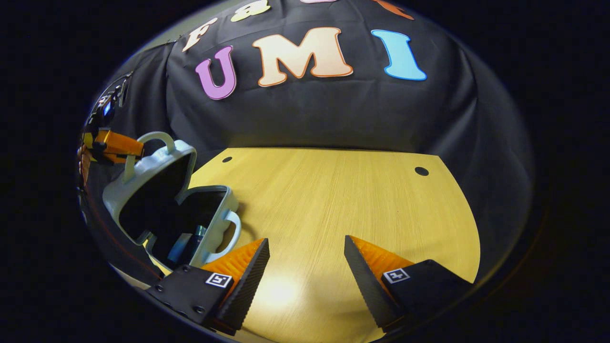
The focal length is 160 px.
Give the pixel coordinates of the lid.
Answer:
[152,190]

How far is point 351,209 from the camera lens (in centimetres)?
36.5

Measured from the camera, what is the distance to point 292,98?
0.526 m

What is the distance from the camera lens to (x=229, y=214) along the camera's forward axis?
33.7 centimetres

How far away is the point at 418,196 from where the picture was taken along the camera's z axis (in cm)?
34.9

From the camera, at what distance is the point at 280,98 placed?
1.747 feet

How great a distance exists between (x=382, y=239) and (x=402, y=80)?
1.916ft

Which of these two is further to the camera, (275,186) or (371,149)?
(371,149)

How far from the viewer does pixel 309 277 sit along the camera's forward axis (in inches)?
9.19

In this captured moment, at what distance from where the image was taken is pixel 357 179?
0.458 meters

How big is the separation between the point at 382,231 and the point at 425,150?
0.497 m

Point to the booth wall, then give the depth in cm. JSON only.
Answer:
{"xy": [309, 115], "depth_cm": 56.0}

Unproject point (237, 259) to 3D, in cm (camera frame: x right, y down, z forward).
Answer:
(-5.4, 7.2, 9.5)

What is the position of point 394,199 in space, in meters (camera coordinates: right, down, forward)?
(0.240, 0.066, 0.360)

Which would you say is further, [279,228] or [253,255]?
[279,228]

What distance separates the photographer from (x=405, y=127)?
0.480 metres

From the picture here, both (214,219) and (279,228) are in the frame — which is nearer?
(214,219)

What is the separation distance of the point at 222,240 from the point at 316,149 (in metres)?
0.534

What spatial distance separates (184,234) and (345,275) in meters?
0.438

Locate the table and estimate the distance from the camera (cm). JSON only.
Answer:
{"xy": [333, 199], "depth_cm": 40.2}
